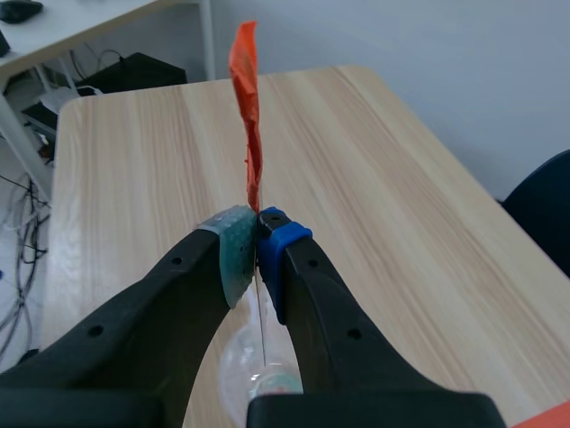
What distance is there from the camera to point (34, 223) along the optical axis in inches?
46.58

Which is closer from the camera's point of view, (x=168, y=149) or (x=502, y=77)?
(x=168, y=149)

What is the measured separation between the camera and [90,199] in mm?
476

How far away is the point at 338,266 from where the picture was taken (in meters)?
0.431

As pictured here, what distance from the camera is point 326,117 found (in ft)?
2.049

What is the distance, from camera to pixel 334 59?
1.045 meters

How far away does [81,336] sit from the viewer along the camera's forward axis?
6.2cm

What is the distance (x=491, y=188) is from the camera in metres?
0.980

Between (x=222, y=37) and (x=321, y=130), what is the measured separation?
862mm

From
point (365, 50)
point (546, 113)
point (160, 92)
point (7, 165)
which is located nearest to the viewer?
point (160, 92)

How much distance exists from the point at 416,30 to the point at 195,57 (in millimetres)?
720

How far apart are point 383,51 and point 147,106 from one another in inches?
25.51

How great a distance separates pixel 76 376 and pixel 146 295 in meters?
0.022

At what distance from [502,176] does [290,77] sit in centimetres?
64.8

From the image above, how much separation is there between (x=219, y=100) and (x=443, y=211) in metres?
0.423

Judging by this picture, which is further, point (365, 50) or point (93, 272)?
point (365, 50)

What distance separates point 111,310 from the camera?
69 mm

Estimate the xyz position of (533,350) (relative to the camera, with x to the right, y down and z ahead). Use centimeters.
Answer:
(27.1, 15.0, 37.7)

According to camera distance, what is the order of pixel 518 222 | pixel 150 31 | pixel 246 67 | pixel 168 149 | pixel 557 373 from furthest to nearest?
pixel 150 31, pixel 518 222, pixel 168 149, pixel 557 373, pixel 246 67

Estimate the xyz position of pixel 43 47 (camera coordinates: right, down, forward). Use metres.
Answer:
(-0.481, -0.332, 0.697)

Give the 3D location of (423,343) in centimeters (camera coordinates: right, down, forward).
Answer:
(14.9, 14.0, 37.6)

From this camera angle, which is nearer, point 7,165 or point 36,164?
point 36,164

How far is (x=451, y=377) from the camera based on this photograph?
35.5cm
